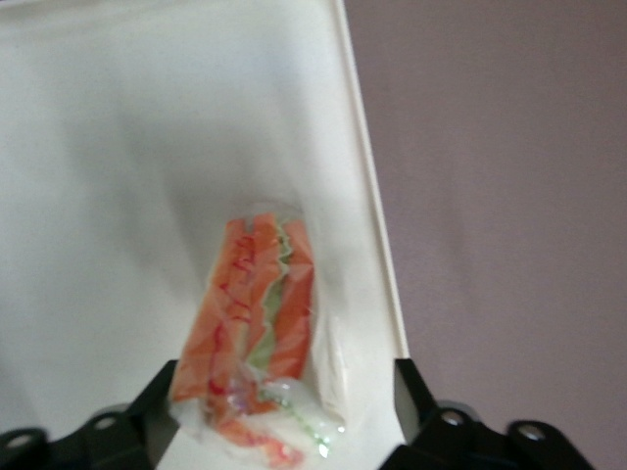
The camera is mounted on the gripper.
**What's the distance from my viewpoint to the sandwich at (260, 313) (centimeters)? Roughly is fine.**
roughly 14 centimeters

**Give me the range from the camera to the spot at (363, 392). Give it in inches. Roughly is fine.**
roughly 9 inches

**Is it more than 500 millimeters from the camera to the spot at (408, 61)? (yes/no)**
no

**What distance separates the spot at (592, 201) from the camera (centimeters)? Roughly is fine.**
roughly 22 centimeters

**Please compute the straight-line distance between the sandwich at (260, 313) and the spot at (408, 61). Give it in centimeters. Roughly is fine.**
roughly 16 centimeters

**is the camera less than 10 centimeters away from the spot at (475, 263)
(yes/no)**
no

